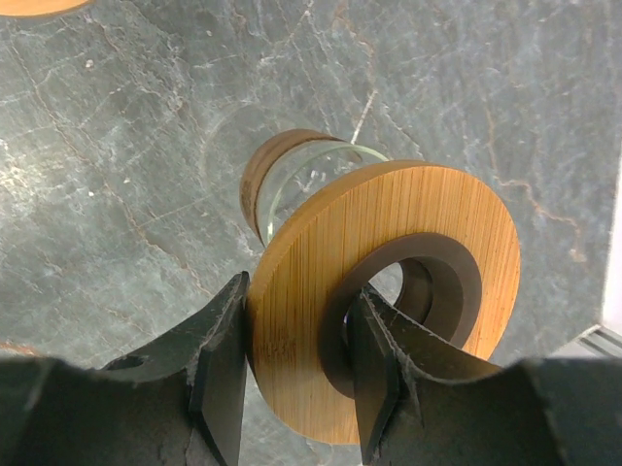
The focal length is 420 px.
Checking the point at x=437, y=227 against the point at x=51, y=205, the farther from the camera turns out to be the point at x=51, y=205.
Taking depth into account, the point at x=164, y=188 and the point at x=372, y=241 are 20.8 cm apart.
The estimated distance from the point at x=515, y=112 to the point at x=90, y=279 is 38.1 cm.
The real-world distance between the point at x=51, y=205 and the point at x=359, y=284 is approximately 23.1 cm.
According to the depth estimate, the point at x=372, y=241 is 12.1 cm from the camera.
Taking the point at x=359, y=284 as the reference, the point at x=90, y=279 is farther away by 16.7 cm.
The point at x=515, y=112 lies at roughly 38.5 cm from the camera.
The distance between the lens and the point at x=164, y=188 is 28.9 cm.
